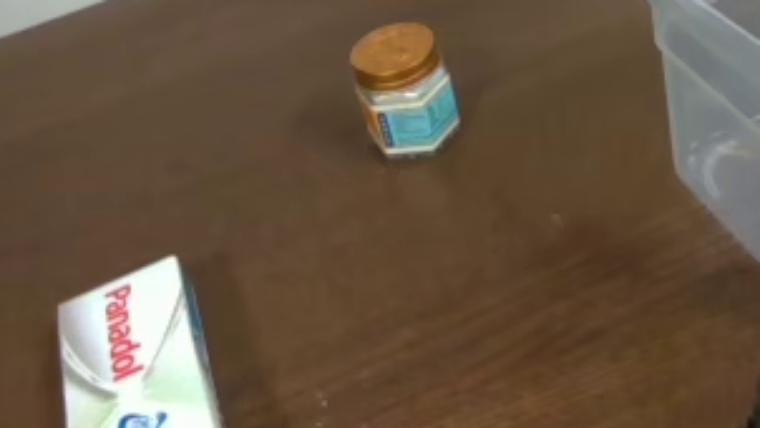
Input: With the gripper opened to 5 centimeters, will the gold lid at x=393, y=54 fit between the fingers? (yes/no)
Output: Yes.
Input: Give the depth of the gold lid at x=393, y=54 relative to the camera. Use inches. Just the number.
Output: 14.5
